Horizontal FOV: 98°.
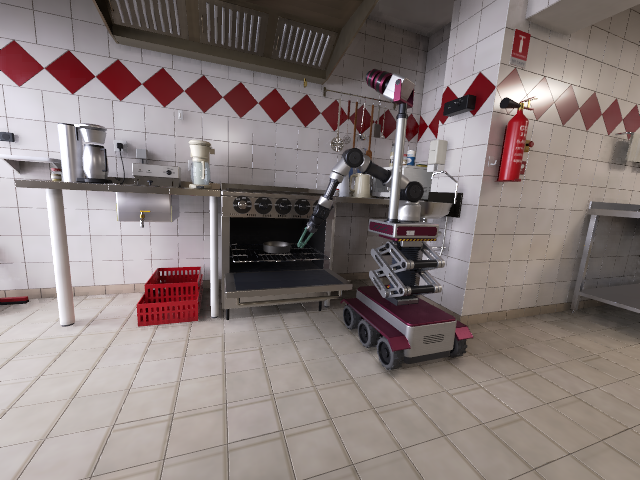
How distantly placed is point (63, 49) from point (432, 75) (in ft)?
9.802

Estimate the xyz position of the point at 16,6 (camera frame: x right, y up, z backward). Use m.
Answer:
(-1.937, 1.491, -1.759)

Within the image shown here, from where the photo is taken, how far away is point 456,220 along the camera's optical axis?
203.5 centimetres

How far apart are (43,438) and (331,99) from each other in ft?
9.039

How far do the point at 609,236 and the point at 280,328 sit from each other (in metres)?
2.971

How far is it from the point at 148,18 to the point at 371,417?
2666 millimetres

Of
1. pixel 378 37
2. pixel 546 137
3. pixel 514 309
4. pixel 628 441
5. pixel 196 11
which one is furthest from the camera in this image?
pixel 378 37

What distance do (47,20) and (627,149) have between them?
175.53 inches

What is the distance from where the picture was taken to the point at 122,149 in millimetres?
2069

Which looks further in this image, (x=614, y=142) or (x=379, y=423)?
(x=614, y=142)

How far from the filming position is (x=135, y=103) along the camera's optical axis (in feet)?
6.740

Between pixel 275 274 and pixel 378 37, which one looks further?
pixel 378 37

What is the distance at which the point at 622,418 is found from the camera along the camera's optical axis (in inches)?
47.76

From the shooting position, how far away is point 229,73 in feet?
7.299

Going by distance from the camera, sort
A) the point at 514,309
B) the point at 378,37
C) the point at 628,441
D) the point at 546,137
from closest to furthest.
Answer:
1. the point at 628,441
2. the point at 546,137
3. the point at 514,309
4. the point at 378,37

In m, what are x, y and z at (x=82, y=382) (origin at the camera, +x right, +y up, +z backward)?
(-1.070, -0.642, -1.241)

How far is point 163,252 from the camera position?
229.5cm

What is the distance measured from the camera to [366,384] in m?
1.336

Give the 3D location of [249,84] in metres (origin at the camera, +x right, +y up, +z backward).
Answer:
(-0.585, 1.291, -2.288)

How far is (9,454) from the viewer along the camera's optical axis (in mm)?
903

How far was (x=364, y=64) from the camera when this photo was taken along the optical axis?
2584 millimetres

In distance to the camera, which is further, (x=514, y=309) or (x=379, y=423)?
(x=514, y=309)

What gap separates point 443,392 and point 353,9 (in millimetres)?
2344
